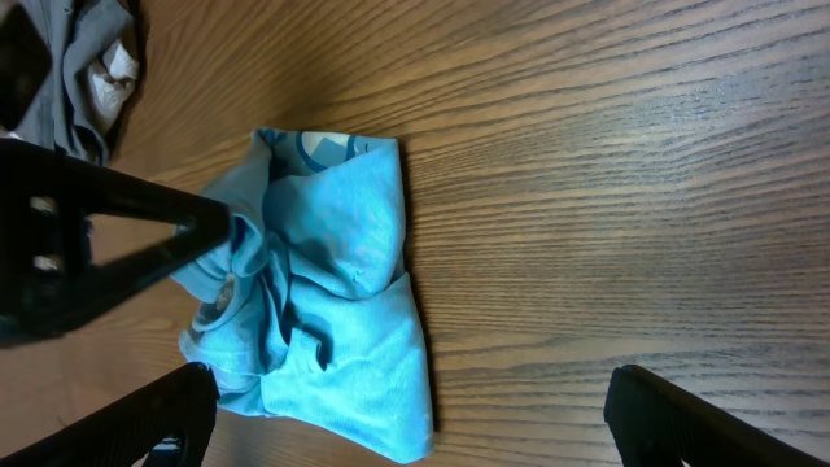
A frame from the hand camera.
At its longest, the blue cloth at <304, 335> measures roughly 0.209 meters.
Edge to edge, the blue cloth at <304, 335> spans 0.129 meters.
